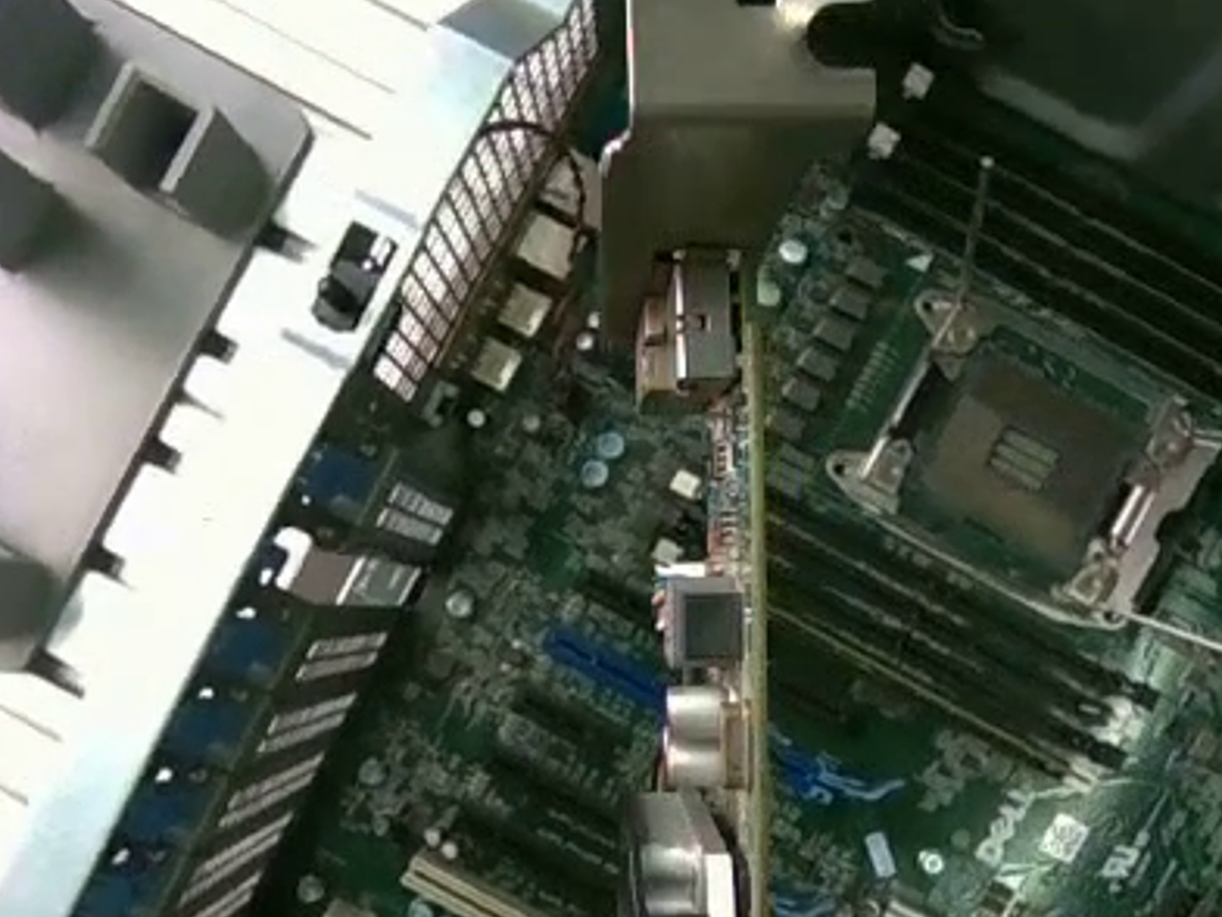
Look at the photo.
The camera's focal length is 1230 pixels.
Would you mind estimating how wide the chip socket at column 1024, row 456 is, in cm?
5.6 cm
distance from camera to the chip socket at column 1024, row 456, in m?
0.372 m
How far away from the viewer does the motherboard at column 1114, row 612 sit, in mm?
370 mm
